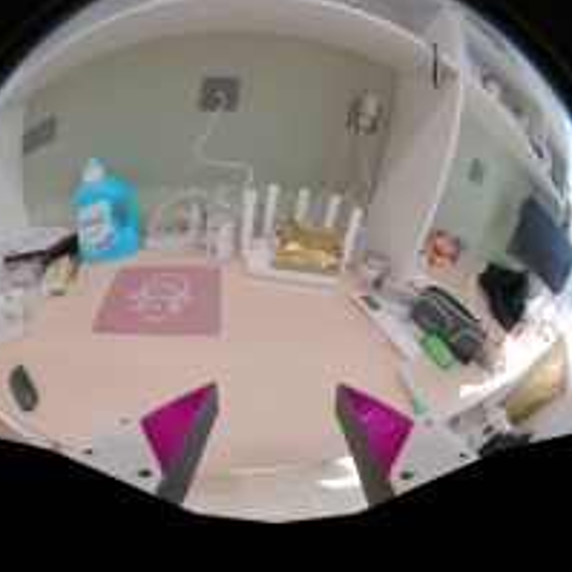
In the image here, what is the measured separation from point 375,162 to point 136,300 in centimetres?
70.6

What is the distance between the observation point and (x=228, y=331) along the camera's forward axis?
437 mm

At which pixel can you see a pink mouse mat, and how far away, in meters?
[156,300], 0.461 meters

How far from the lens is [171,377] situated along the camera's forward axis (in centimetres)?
34.1

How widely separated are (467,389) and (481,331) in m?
0.127

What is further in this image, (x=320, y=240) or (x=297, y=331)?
(x=320, y=240)

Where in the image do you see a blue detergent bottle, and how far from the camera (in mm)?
[104, 214], 463 mm

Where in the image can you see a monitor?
(538,248)

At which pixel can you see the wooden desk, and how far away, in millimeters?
(271, 349), 422 millimeters

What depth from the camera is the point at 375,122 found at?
0.534m

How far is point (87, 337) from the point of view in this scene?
0.351 m

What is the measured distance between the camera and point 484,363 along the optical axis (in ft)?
1.451

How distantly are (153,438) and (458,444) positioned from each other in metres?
0.128

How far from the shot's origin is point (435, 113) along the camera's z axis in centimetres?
37.6

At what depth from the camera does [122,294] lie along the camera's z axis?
0.454 metres

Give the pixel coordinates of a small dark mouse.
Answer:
[24, 386]

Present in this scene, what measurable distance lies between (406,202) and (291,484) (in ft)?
3.622

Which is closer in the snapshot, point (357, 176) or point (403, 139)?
point (403, 139)

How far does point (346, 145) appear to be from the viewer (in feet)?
1.936

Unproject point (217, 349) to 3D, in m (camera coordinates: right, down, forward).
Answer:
(-0.115, 0.105, 0.401)

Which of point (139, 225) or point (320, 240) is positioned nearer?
point (320, 240)

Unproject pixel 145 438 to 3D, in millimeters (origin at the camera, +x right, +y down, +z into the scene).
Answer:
(-58, 63, 78)

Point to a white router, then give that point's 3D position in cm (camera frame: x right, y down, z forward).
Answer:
(260, 260), at (-5.9, -6.0, 57.6)
